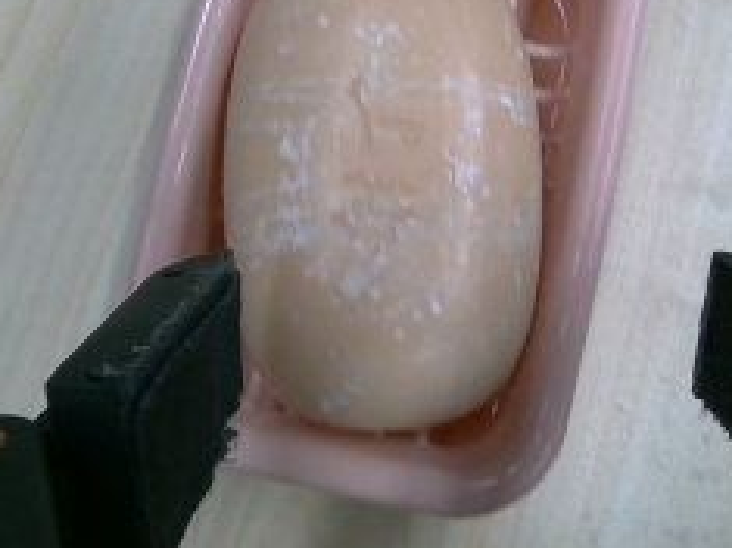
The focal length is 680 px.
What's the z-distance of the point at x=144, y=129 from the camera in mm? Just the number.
163
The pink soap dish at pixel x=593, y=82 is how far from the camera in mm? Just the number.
127
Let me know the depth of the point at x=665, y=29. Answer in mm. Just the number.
157
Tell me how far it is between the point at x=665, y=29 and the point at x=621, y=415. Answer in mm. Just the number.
93
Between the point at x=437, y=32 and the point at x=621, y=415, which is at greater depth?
point at x=621, y=415
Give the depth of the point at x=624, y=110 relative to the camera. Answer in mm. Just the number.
126
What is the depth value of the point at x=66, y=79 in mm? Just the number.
165
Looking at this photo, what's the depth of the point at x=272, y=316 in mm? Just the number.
118
